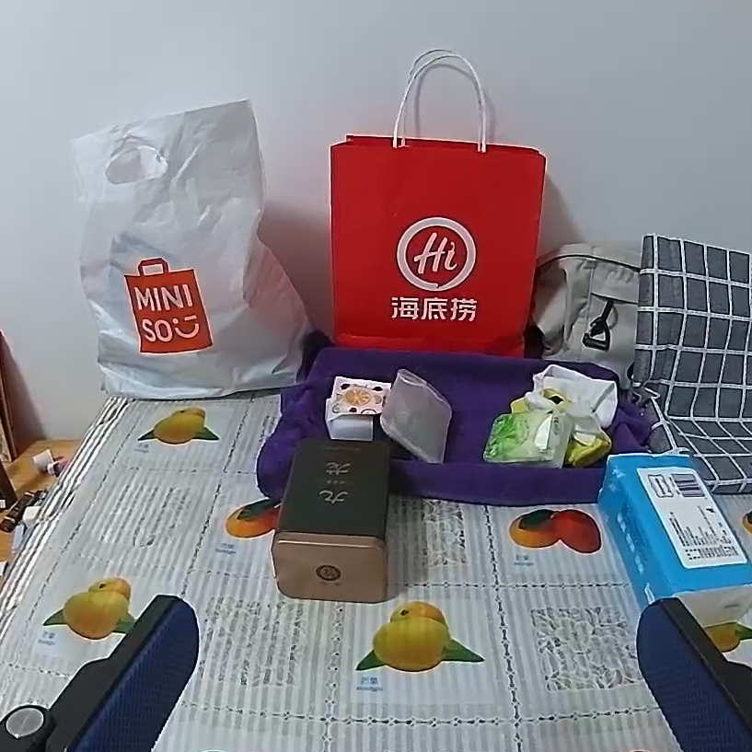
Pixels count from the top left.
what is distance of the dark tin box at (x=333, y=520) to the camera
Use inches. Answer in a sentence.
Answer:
Along the camera's viewing axis, the dark tin box at (x=333, y=520) is 15.5in out.
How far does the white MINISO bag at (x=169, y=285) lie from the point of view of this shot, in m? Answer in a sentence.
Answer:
The white MINISO bag at (x=169, y=285) has a depth from the camera of 0.495m.
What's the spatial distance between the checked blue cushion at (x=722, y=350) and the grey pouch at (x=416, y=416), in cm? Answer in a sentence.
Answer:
The checked blue cushion at (x=722, y=350) and the grey pouch at (x=416, y=416) are 38.4cm apart.
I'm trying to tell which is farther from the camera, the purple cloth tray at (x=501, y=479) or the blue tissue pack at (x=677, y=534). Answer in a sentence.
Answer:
Of the two, the purple cloth tray at (x=501, y=479) and the blue tissue pack at (x=677, y=534), the farther is the purple cloth tray.
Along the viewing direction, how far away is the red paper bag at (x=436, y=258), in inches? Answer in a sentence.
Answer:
The red paper bag at (x=436, y=258) has a depth from the camera of 23.2in.
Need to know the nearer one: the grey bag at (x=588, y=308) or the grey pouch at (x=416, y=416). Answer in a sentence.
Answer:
Of the two, the grey bag at (x=588, y=308) and the grey pouch at (x=416, y=416), the one nearest the camera is the grey pouch.
